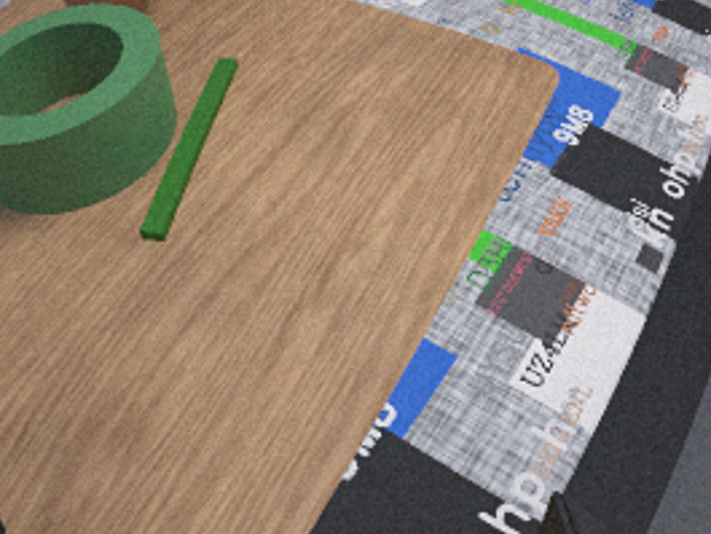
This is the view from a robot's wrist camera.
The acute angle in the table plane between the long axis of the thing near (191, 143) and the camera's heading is 7°.
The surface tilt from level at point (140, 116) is 90°.
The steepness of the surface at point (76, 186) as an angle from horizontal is 90°.
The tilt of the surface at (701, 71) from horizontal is 0°.
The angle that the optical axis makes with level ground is 54°.
